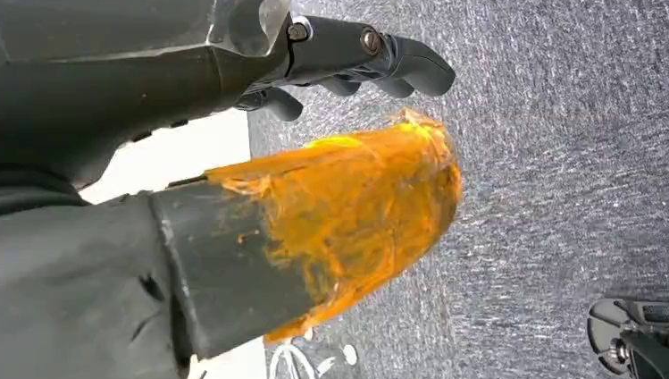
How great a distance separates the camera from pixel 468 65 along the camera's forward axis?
0.61 meters

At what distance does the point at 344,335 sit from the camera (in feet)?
2.75

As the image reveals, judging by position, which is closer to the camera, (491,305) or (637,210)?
(637,210)

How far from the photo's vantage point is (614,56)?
0.45 metres

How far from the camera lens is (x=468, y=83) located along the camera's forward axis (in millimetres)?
608

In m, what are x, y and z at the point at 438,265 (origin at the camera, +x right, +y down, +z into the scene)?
(0.177, 0.130, 0.659)

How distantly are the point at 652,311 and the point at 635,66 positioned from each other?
0.27m

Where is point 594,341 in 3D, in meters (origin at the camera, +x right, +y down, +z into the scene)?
(0.316, 0.186, 0.462)

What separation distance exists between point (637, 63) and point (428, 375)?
21.59 inches

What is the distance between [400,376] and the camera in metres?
0.70

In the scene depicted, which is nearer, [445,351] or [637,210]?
[637,210]

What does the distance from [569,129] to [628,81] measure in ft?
0.26

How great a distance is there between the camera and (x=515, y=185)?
552 mm

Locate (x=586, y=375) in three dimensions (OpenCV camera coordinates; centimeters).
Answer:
(31.5, 23.3, 47.5)

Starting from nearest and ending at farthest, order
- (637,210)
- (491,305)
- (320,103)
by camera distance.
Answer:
(637,210) < (491,305) < (320,103)

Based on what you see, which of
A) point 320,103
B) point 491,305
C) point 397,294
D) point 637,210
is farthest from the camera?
point 320,103

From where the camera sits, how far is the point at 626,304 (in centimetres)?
43.1

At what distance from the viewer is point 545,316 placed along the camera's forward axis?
517 millimetres

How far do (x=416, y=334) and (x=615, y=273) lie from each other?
340 millimetres

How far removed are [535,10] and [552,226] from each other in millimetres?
294

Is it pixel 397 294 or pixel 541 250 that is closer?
pixel 541 250

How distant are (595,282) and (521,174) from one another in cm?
16.6

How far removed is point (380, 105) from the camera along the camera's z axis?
0.78m
